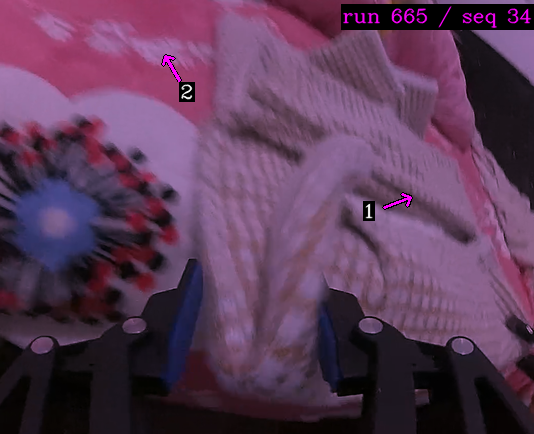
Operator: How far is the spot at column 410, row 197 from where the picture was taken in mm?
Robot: Close to 295 millimetres.
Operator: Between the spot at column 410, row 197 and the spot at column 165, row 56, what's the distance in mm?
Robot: roughly 269 millimetres
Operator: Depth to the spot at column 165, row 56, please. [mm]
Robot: Roughly 243 millimetres from the viewpoint.
